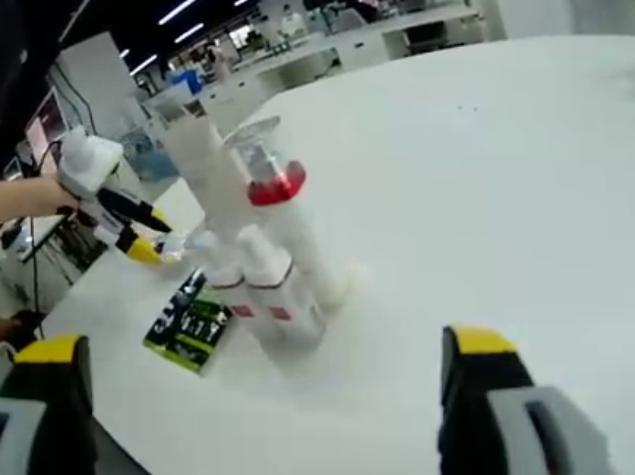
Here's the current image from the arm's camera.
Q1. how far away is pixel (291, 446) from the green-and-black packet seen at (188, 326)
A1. around 0.18 m

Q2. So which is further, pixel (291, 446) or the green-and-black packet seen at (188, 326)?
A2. the green-and-black packet seen at (188, 326)

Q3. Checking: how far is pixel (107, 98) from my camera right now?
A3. around 3.23 m

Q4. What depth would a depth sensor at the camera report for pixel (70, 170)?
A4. around 0.27 m

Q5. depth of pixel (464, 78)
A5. around 0.59 m

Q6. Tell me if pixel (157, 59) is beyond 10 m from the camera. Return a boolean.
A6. false

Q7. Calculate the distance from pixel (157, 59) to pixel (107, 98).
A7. around 1.42 m

